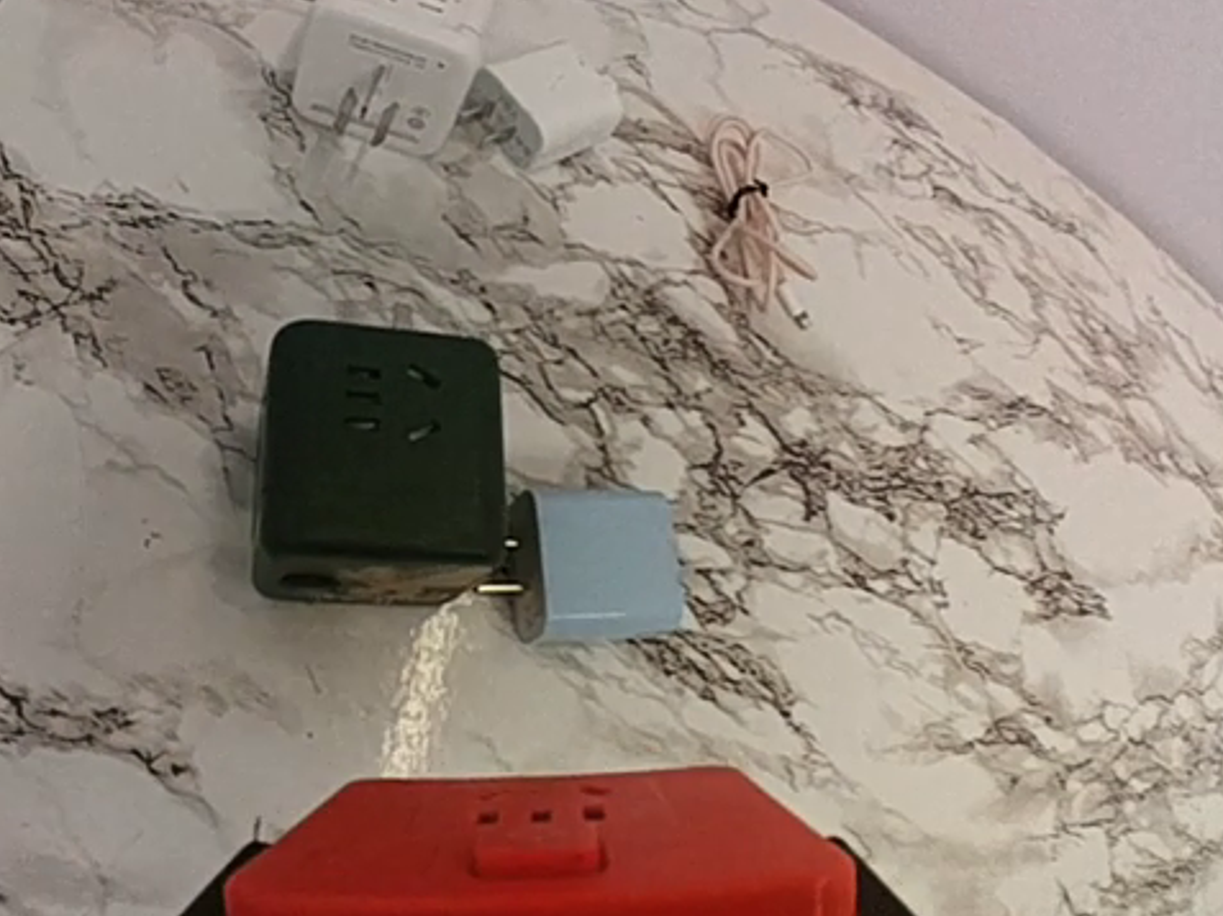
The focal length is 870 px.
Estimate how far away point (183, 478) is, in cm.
22.9
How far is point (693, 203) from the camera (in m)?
0.340
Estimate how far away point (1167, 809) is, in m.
0.324
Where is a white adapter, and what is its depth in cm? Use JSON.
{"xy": [388, 57], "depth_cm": 25.5}
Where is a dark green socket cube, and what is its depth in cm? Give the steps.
Pixel: (383, 460)
Opposite edges: (260, 458), (504, 467)
Size in pixels = √((504 − 260)² + (467 − 458)²) = 244 px
Real size ≈ 5.6 cm
Depth = focal length × real size / size in pixels = 870 × 5.6 / 244 = 20.0 cm
